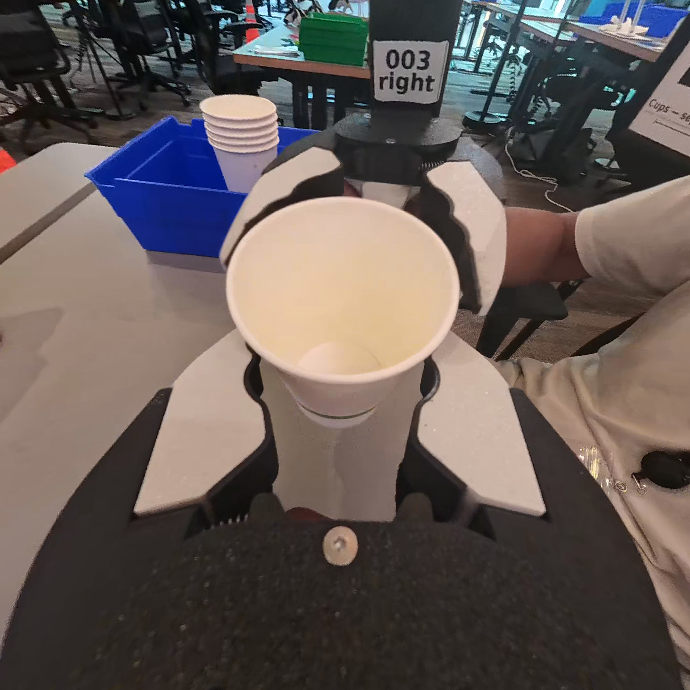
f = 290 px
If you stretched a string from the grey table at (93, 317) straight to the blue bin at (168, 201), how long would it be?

approx. 15.7cm

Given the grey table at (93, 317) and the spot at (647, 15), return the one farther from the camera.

the spot at (647, 15)

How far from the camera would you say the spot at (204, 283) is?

approx. 37.5cm

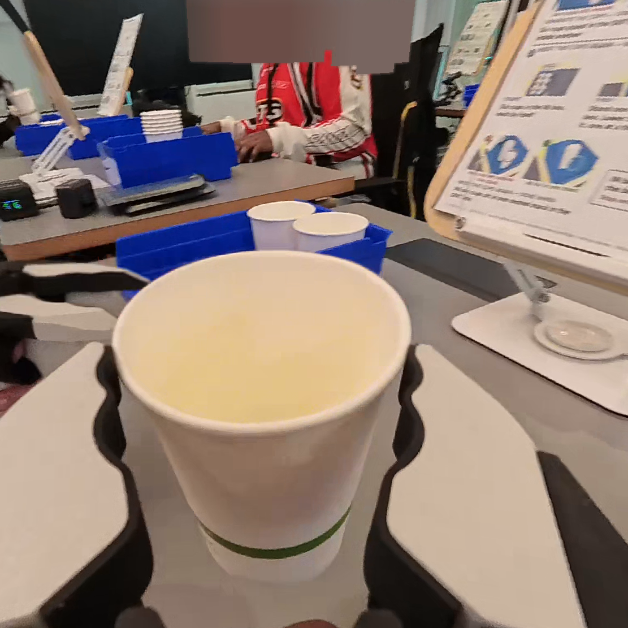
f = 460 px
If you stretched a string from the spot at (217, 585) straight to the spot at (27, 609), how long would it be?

approx. 25.9cm

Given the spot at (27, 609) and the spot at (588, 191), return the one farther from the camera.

the spot at (588, 191)

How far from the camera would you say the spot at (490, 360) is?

approx. 51.0cm

